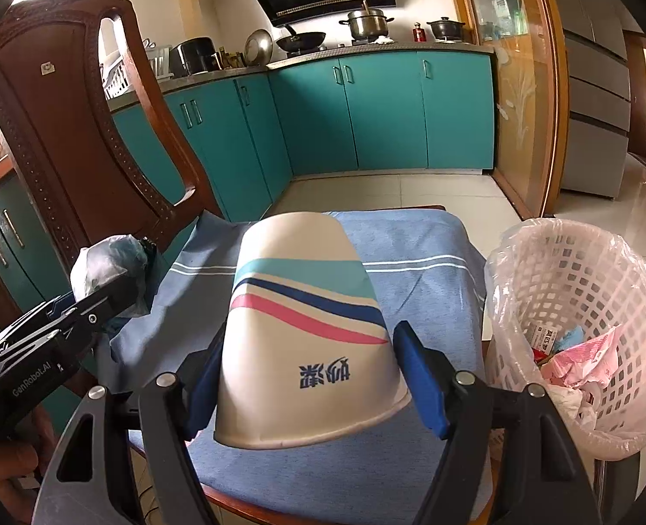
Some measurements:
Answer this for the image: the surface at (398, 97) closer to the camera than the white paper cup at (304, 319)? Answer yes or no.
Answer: No.
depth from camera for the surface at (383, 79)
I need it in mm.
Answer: 1140 millimeters.
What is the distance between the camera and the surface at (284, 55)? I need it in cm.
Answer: 132.5 centimeters.
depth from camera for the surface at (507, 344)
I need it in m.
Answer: 0.148 meters.
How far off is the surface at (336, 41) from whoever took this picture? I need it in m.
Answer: 1.264 meters.
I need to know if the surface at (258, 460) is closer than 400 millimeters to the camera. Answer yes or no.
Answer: Yes.
